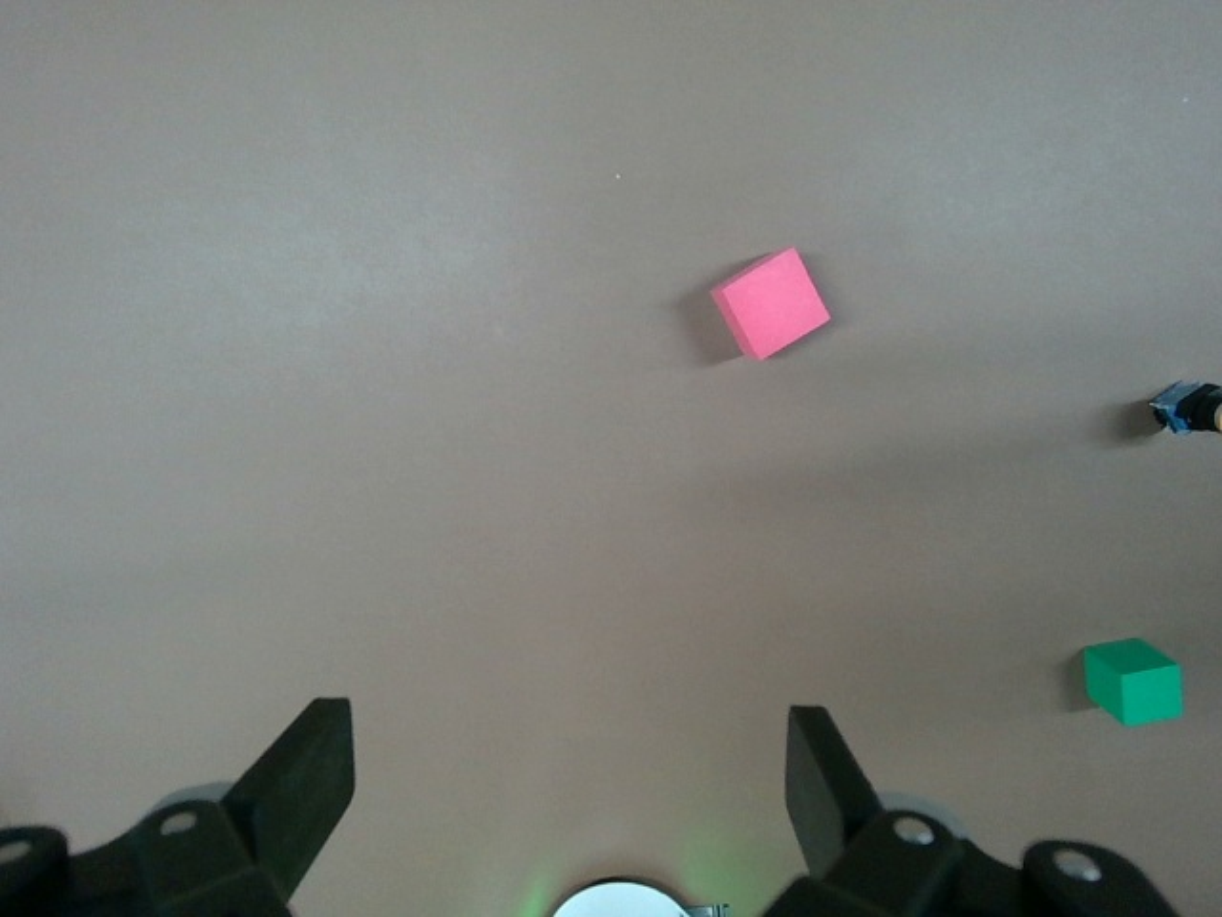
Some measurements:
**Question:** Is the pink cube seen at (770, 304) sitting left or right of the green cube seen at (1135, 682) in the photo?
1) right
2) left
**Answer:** 2

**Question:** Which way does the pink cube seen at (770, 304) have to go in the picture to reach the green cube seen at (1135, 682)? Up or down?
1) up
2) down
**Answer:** 2

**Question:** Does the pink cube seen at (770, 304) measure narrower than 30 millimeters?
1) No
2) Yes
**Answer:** 1

